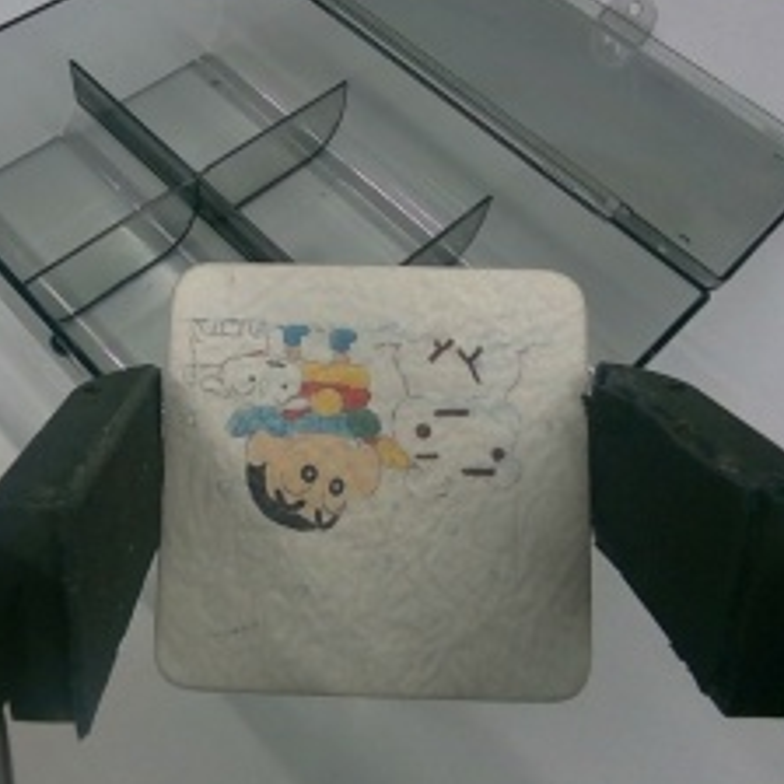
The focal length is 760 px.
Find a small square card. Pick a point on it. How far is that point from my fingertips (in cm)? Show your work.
Where the fingertips would meet: at (370, 417), depth ≈ 11.2 cm
Small square card: at (376, 572), depth ≈ 9.2 cm
Ahead = object depth - fingertip depth = 9.2 - 11.2 = -2.0 cm
Right of the fingertips ≈ -0.1 cm
Down from the fingertips ≈ 1.8 cm
Distance = √(ahead² + right² + down²) = √((-2.0)² + (-0.1)² + 1.8²) = 2.7 cm
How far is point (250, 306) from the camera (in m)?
0.100
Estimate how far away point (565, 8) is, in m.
0.296
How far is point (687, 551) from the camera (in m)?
0.076
